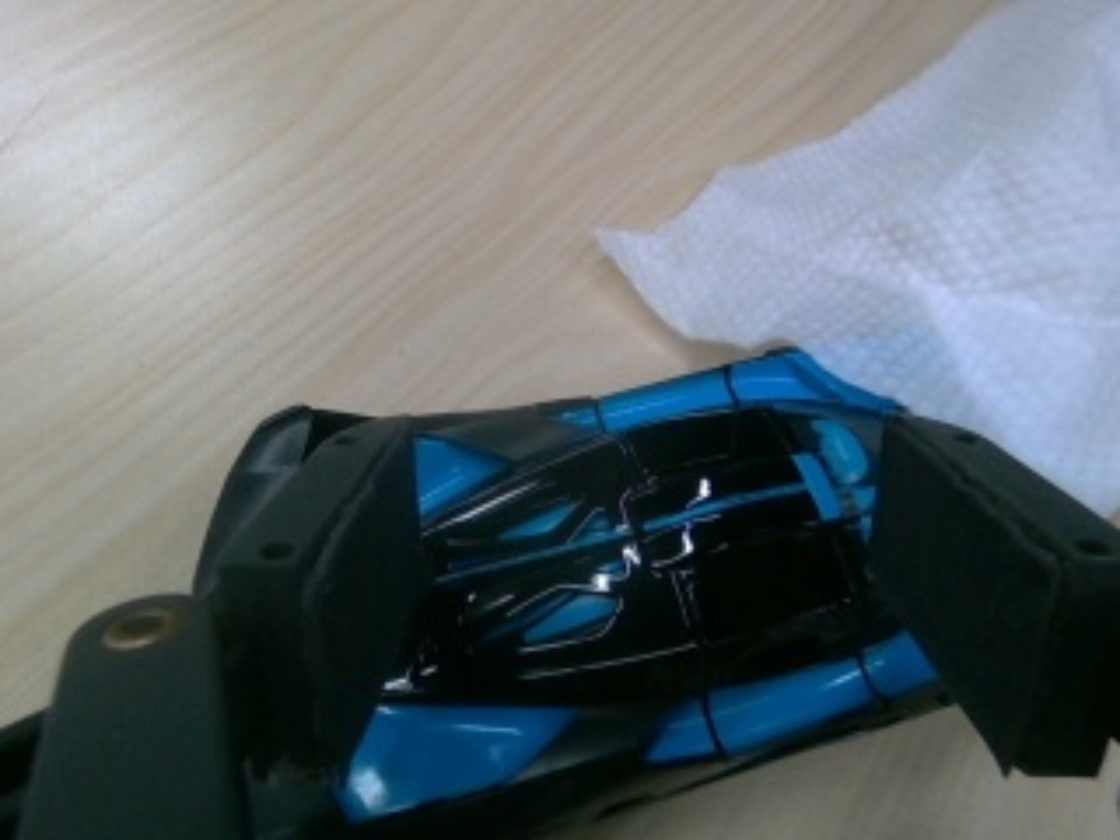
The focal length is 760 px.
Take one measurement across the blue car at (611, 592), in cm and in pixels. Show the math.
Actual span ≈ 6.2 cm
Edges: (576, 399), (649, 795)
Span in the image = √((649 − 576)² + (795 − 399)²) = 403 px
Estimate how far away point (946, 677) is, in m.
0.08
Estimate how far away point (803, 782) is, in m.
0.12
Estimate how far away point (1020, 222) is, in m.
0.15
